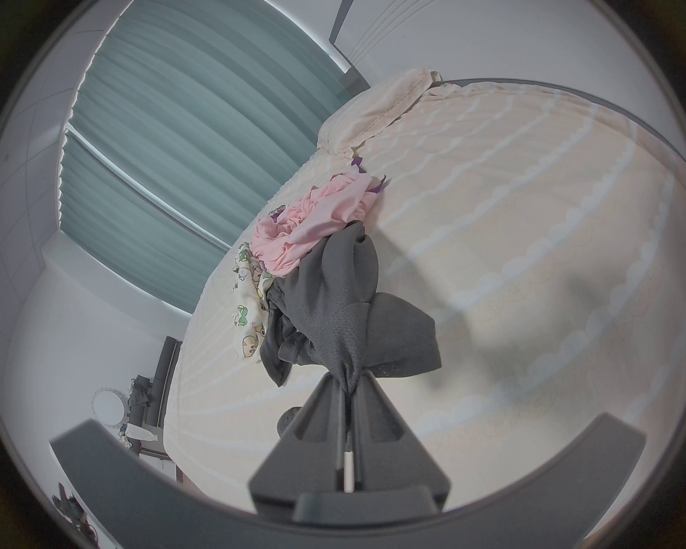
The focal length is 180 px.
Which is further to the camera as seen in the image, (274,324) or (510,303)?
(274,324)

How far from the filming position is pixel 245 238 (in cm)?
99.2

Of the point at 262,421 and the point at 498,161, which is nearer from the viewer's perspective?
the point at 498,161

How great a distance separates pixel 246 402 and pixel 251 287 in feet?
0.687

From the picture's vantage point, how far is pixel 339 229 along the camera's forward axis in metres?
0.248

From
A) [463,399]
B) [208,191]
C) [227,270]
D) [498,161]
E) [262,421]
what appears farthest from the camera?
[208,191]

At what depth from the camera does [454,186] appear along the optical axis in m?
0.204

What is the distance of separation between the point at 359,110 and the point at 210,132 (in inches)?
50.92

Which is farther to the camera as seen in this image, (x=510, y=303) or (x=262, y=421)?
(x=262, y=421)

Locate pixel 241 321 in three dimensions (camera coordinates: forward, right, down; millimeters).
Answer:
(298, -178, 82)

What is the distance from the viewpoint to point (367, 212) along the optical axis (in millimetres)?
276

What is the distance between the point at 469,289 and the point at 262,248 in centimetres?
32.4

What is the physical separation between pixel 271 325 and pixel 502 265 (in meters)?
0.283

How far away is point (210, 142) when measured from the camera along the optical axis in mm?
1033

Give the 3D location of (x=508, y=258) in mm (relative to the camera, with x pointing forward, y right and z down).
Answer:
(126, 144, -14)

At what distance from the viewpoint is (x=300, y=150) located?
1255mm

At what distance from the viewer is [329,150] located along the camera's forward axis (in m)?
0.642

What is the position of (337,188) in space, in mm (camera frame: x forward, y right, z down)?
(341, -10, -168)

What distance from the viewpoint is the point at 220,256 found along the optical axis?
5.860 ft

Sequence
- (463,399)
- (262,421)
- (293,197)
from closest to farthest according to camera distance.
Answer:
(463,399)
(262,421)
(293,197)

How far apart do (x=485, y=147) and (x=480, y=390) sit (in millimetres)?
303

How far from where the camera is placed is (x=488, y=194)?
0.166 metres

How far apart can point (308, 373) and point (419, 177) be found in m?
0.325
